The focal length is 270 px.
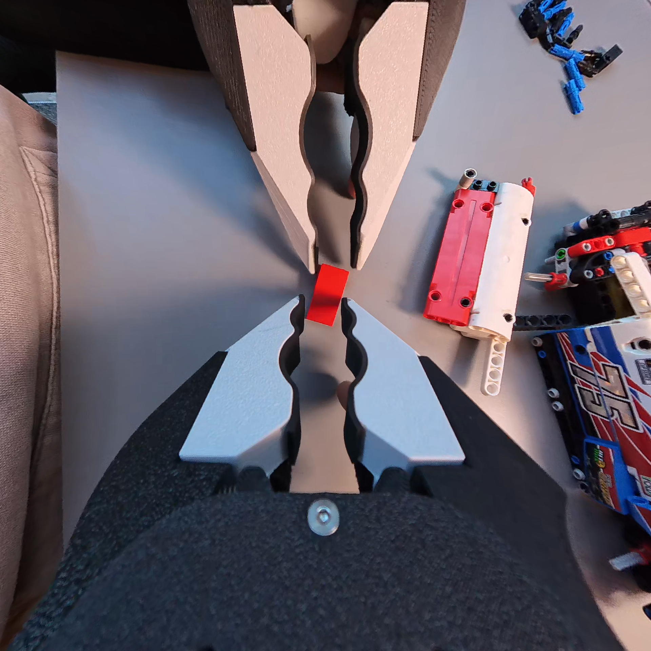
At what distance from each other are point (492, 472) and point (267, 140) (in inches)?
5.24

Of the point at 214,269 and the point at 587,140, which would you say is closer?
the point at 214,269

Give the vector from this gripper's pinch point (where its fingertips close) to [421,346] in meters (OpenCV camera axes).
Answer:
(0.059, 0.027, 0.014)

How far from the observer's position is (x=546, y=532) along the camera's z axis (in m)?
0.051

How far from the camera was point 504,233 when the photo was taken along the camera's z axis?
16.0cm

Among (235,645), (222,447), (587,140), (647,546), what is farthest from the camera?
(587,140)

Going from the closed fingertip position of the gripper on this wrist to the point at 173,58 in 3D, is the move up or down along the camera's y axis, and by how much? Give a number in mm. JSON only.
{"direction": "up", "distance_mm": 148}

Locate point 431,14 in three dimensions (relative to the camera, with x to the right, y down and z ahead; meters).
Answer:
(0.038, -0.111, 0.098)

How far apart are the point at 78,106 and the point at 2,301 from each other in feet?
0.419

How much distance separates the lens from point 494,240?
6.29 inches

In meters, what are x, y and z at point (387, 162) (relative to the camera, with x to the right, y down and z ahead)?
(0.027, -0.072, 0.121)

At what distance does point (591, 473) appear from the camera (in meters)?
0.154

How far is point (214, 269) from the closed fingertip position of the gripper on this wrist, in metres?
0.068

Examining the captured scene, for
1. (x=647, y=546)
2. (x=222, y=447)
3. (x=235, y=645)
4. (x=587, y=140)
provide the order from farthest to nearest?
(x=587, y=140) → (x=647, y=546) → (x=222, y=447) → (x=235, y=645)

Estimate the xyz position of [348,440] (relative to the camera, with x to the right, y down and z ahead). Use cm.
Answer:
(0.7, 3.4, 8.1)

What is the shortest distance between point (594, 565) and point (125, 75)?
405mm

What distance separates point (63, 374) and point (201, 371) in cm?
11.4

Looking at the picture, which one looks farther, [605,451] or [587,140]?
[587,140]

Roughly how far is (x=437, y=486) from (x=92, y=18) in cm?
27.8

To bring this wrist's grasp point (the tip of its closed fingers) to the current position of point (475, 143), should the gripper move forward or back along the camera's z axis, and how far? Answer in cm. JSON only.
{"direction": "forward", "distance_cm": 3.6}

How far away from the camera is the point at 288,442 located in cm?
7.2

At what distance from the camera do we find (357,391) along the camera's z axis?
0.080 m

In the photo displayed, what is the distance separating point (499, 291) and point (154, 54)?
24.7 centimetres

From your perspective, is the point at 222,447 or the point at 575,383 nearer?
the point at 222,447

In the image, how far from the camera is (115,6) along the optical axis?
0.507 ft

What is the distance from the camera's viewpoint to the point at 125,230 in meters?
0.157

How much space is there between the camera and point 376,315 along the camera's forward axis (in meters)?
0.166
